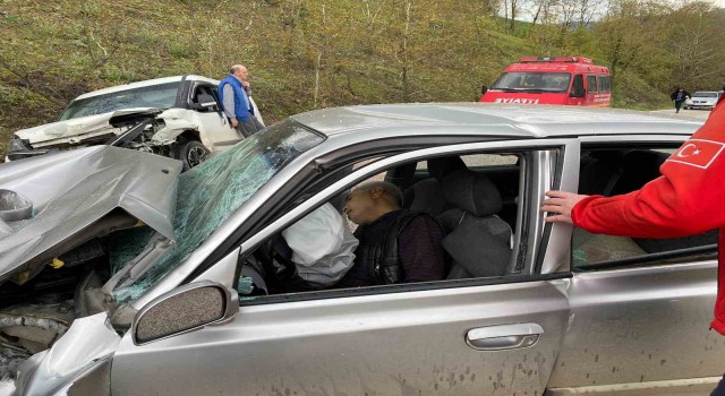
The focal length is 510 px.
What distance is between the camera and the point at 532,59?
1449 cm

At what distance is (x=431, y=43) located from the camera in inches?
845

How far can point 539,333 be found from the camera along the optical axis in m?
1.67

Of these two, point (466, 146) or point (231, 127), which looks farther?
point (231, 127)

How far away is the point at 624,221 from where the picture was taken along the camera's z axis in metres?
1.46

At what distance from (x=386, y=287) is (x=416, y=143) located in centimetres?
50

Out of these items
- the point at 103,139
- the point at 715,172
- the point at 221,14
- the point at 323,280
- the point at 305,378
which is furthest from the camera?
the point at 221,14

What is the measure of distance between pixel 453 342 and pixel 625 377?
685 mm

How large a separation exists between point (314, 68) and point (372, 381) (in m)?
18.4

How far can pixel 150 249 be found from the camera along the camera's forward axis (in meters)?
1.79

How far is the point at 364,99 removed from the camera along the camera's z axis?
1872cm

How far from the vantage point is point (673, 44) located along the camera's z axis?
4109cm

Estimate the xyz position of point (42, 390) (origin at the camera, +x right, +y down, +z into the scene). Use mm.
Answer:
(-906, 547, 1434)

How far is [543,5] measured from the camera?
3175 centimetres

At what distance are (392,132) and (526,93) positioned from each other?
1214cm

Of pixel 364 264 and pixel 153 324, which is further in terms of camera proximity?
pixel 364 264

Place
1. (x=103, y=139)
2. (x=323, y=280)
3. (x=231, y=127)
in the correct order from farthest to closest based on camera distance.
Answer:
(x=231, y=127) → (x=103, y=139) → (x=323, y=280)

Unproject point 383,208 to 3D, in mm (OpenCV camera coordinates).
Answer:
(100, 51, 2408)

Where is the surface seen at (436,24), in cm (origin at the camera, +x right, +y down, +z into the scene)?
(304, -712, 2073)

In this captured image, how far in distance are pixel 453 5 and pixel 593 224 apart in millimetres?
21925

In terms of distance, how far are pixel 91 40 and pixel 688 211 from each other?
1537 cm

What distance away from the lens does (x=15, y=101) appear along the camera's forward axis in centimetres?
1095

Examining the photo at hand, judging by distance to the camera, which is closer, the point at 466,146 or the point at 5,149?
the point at 466,146
